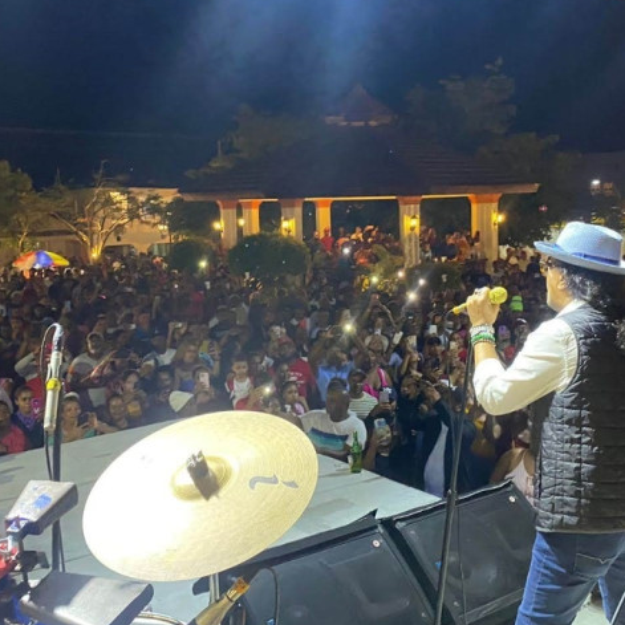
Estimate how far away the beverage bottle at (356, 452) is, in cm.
491.8
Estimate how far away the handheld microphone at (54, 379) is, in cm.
239.5
